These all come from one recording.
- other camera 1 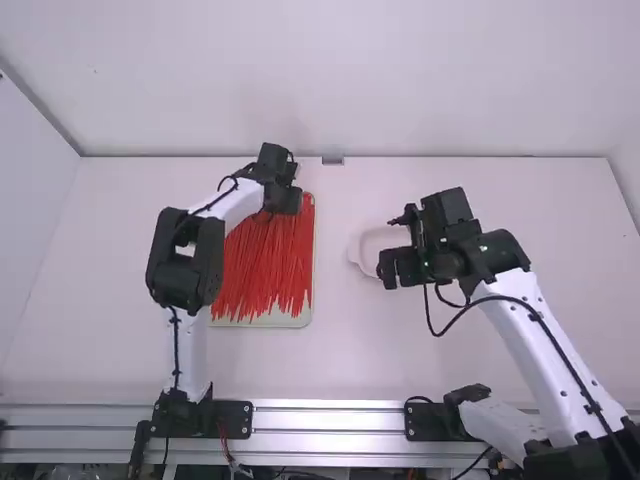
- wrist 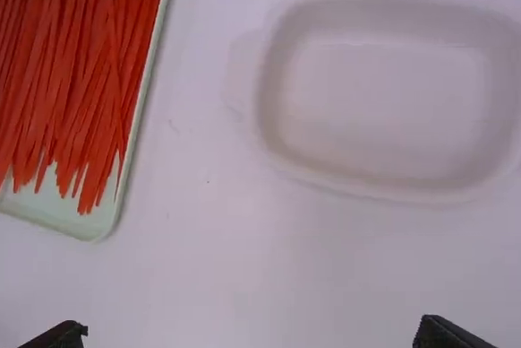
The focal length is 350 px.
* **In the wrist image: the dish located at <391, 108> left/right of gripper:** right
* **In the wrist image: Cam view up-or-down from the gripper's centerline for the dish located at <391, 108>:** up
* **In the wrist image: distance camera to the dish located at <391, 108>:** 28.4 centimetres
